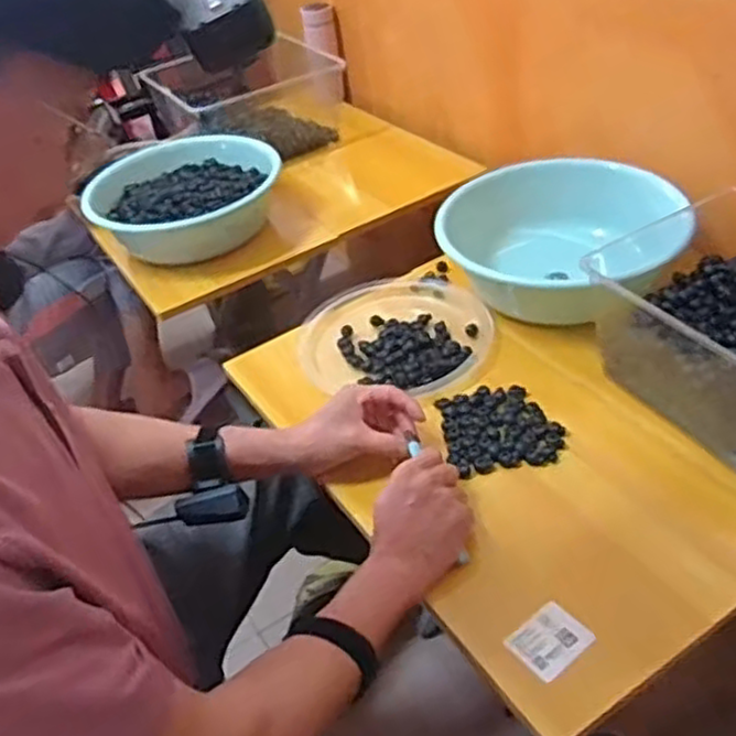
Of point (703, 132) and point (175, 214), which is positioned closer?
point (703, 132)

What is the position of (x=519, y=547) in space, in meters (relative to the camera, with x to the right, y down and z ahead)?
(0.140, 0.165, 0.724)

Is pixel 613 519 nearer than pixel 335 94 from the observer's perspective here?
Yes

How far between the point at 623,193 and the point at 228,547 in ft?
2.13

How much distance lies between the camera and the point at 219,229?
3.953ft

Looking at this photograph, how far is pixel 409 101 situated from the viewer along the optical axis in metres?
1.44

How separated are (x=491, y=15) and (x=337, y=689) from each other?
38.40 inches

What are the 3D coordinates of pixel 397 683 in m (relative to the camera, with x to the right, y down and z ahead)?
(0.039, 0.417, 1.038)

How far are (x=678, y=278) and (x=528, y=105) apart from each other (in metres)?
0.43

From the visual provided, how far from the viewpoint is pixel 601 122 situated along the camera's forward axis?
3.548ft

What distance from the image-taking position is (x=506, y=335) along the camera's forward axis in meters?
0.95

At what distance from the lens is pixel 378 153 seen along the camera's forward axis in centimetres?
145.1

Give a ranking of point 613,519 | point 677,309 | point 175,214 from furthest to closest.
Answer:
1. point 175,214
2. point 677,309
3. point 613,519

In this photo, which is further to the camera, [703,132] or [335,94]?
[335,94]

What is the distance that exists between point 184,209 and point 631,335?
27.49 inches

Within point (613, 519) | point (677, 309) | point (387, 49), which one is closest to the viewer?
point (613, 519)

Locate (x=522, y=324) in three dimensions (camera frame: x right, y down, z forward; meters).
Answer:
(0.190, -0.053, 0.965)

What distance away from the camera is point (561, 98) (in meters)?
1.12

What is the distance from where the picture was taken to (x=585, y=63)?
3.472ft

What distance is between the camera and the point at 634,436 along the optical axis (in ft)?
2.64

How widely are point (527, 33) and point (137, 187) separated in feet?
2.10

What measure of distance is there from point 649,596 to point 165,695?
41.6 cm

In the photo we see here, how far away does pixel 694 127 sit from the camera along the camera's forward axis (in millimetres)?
962
